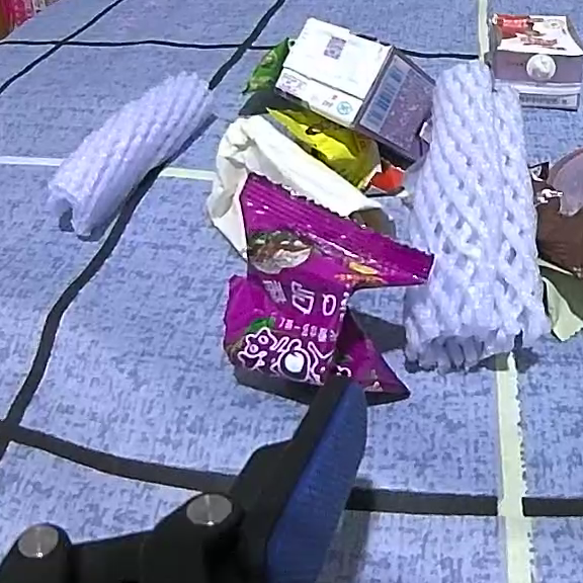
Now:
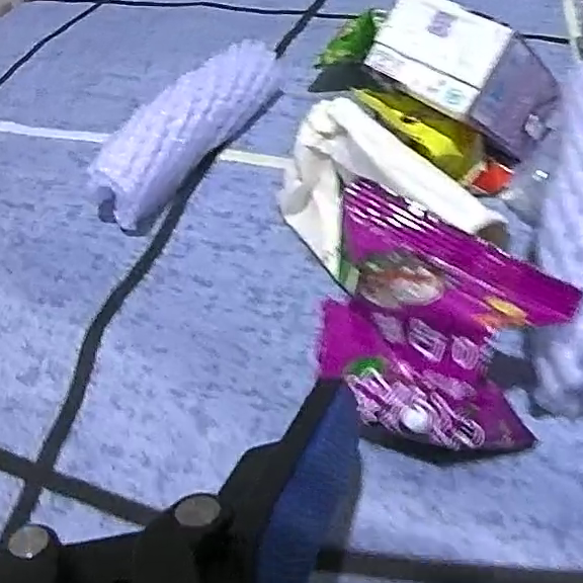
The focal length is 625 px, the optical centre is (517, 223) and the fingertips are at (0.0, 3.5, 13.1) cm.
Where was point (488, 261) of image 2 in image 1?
[355, 236]
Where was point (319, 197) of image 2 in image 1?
[238, 202]
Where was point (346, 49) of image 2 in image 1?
[267, 75]
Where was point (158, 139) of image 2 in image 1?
[105, 158]
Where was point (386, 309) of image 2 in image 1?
[271, 275]
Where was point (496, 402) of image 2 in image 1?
[372, 357]
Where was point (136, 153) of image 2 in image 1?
[86, 170]
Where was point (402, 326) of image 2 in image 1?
[284, 289]
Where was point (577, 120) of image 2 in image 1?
[441, 120]
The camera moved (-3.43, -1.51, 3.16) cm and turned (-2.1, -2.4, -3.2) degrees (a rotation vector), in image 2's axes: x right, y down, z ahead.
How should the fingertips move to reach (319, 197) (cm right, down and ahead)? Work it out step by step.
In image 1: (238, 202)
Lens distortion: too large to triangulate
Estimated depth ≈ 20.9 cm
Right of the camera ≈ -6.9 cm
Down from the camera ≈ -0.9 cm
From the fingertips = (right, down, depth) - fingertips = (-6.9, -0.9, 20.9) - (0.0, 3.5, 13.1) = (-6.9, -4.4, 7.8) cm
Between the fingers? no
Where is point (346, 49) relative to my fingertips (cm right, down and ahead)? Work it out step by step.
In image 1: (267, 75)
Lens distortion: too large to triangulate
Estimated depth ≈ 27.2 cm
Right of the camera ≈ -7.9 cm
Down from the camera ≈ -8.1 cm
From the fingertips = (right, down, depth) - fingertips = (-7.9, -8.1, 27.2) - (0.0, 3.5, 13.1) = (-7.9, -11.6, 14.1) cm
Between the fingers? no
